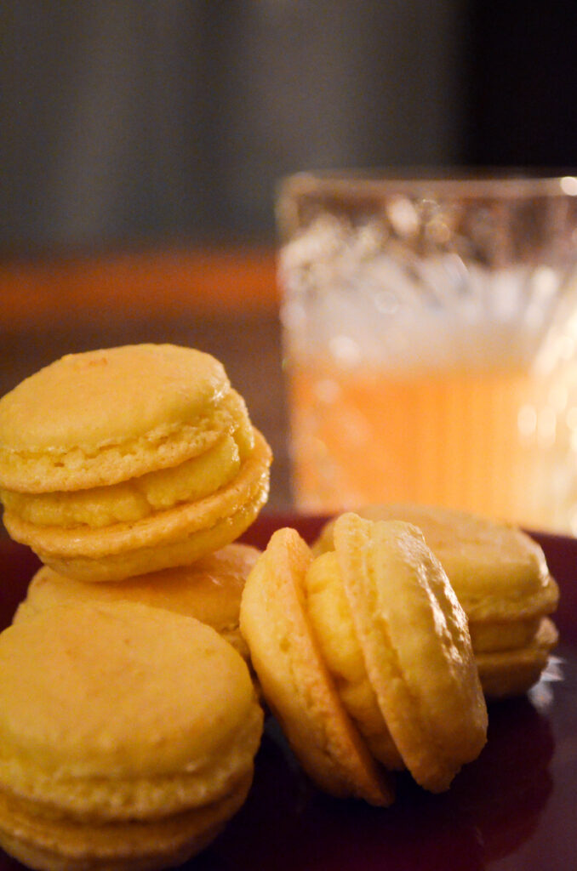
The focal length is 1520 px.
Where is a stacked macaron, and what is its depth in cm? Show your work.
Position in the image: (488, 589)
Edge pixels: (419, 505), (545, 663)
Size in the image = √((545 − 419)² + (663 − 505)²) = 202 px
True size ≈ 3.6 cm
Distance = focal length × true size ÷ size in the image = 1520 × 3.6 ÷ 202 = 27.1 cm
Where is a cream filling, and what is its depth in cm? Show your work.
Position in the image: (346, 656)
Edge pixels: (313, 560), (388, 767)
Size in the image = √((388 − 313)² + (767 − 560)²) = 220 px
True size ≈ 3.4 cm
Distance = focal length × true size ÷ size in the image = 1520 × 3.4 ÷ 220 = 23.5 cm
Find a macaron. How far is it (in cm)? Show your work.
Position in the image: (363, 657)
Edge pixels: (295, 532), (431, 790)
Size in the image = √((431 − 295)² + (790 − 532)²) = 292 px
True size ≈ 4.5 cm
Distance = focal length × true size ÷ size in the image = 1520 × 4.5 ÷ 292 = 23.4 cm
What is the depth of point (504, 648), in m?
0.270
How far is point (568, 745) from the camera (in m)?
0.257
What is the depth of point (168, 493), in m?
0.264
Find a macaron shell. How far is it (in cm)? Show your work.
Position in the image: (412, 646)
Edge pixels: (370, 520), (454, 774)
Size in the image = √((454 − 370)² + (774 − 520)²) = 268 px
True size ≈ 4.0 cm
Distance = focal length × true size ÷ size in the image = 1520 × 4.0 ÷ 268 = 22.7 cm
